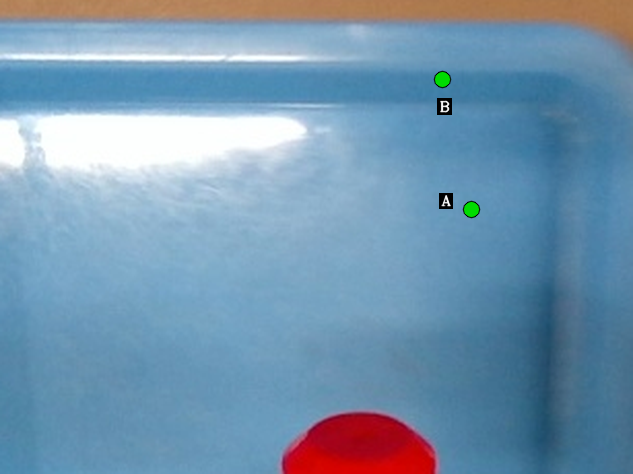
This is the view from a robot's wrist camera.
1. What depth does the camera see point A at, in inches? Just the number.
10.3
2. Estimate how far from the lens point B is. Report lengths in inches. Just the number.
9.2
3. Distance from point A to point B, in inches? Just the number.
1.9
